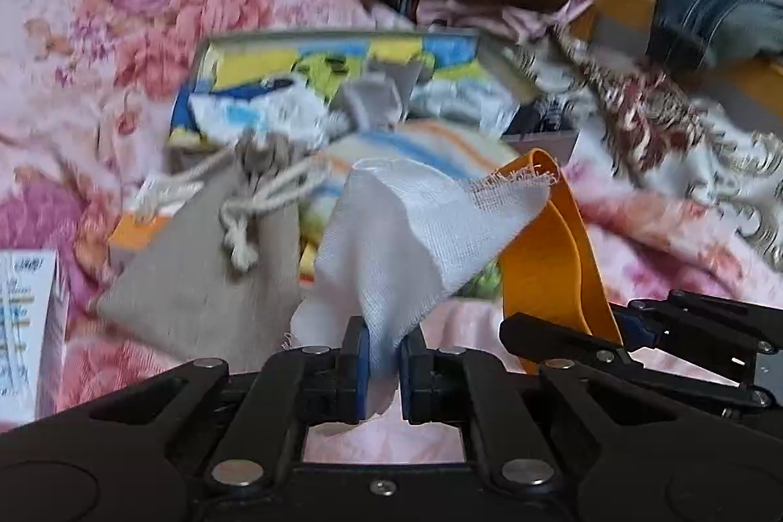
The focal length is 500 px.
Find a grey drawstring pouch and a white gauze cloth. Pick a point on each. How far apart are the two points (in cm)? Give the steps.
Grey drawstring pouch: at (207, 278), depth ≈ 23.5 cm
White gauze cloth: at (405, 245), depth ≈ 12.9 cm
Gap across the image ≈ 9.7 cm
Depth gap = 23.5 - 12.9 = 10.6 cm
Distance = √(gap across the image² + depth gap²) = √(9.7² + 10.6²) = 14.4 cm
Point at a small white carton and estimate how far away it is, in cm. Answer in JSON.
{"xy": [12, 337], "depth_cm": 19.0}
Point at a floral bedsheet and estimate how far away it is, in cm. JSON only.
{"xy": [15, 73], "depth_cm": 40.2}
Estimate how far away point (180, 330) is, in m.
0.219
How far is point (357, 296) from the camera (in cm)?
13.1
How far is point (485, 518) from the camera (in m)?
0.052
